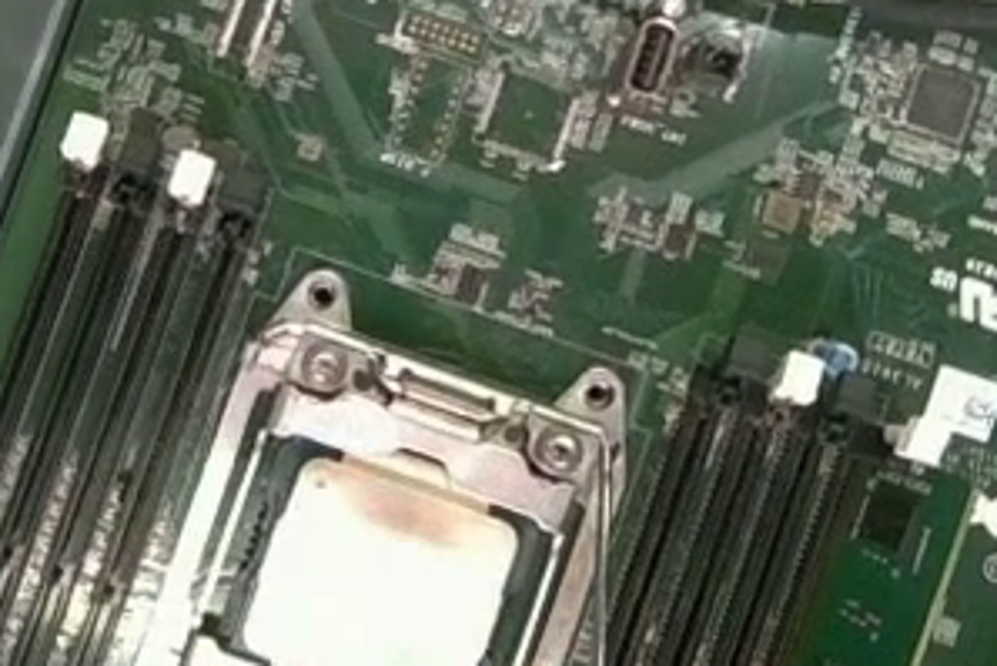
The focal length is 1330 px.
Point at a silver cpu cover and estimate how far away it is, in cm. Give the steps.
Pixel: (396, 520)
Edge pixels: (191, 512), (570, 644)
Span in pixels = √((570 − 191)² + (644 − 512)²) = 401 px
Real span ≈ 7.5 cm
Depth = focal length × real span ÷ span in pixels = 1330 × 7.5 ÷ 401 = 24.9 cm
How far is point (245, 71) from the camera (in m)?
0.256
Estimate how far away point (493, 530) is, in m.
0.243
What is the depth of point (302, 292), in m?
0.252
